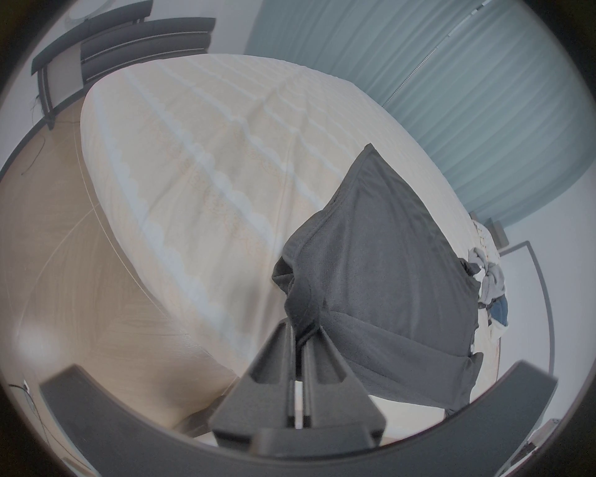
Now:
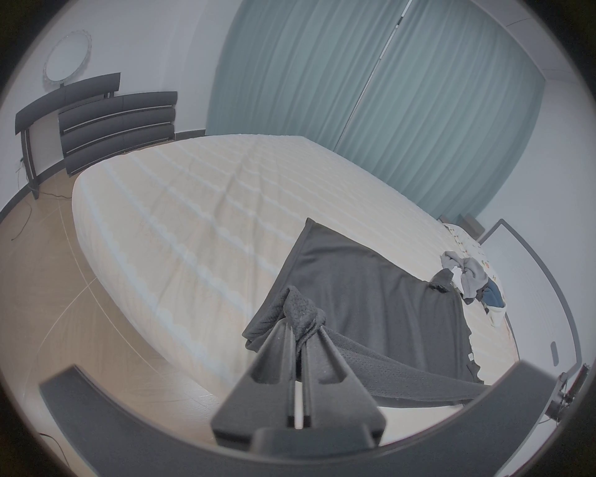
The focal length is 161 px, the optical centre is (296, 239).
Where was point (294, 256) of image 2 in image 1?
[341, 190]
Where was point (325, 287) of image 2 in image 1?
[372, 238]
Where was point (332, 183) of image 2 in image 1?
[382, 134]
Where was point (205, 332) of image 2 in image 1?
[208, 264]
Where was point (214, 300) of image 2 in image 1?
[228, 220]
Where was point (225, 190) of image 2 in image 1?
[264, 100]
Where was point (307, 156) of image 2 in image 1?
[357, 100]
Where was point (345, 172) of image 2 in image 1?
[394, 129]
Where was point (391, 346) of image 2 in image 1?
[422, 328]
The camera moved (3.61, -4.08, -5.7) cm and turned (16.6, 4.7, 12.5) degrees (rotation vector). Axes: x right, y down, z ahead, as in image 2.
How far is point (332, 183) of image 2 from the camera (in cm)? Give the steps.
In image 1: (382, 134)
Lens distortion: too large to triangulate
Estimated depth ≈ 60.1 cm
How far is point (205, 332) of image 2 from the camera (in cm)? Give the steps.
In image 1: (208, 264)
Lens distortion: too large to triangulate
Estimated depth ≈ 15.0 cm
